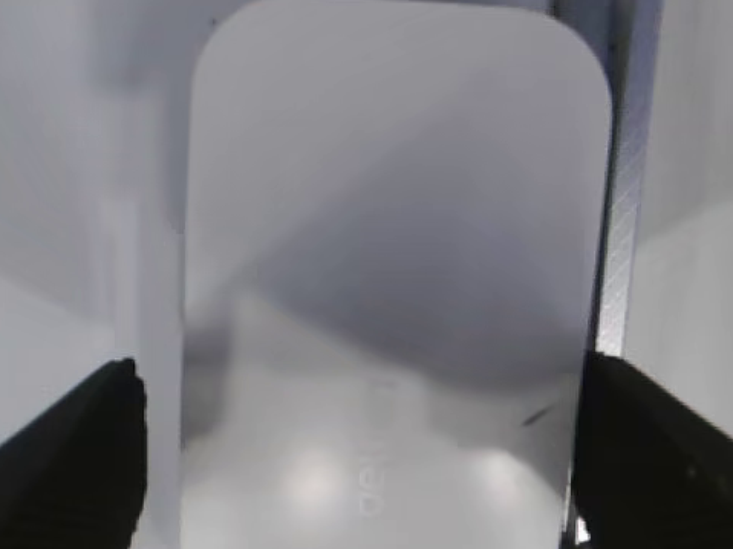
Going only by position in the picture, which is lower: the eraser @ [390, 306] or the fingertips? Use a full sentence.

In the picture, the fingertips appear lower than the eraser @ [390, 306].

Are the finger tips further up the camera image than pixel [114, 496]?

Yes.

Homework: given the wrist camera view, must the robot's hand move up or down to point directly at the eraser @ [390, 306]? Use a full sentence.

In the camera picture, the jaws need to travel toward the eraser @ [390, 306] by going up.

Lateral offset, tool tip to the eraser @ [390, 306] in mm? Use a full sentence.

Centering the tool tip on the eraser @ [390, 306] calls for a sideways translation of 5 millimetres to the right.

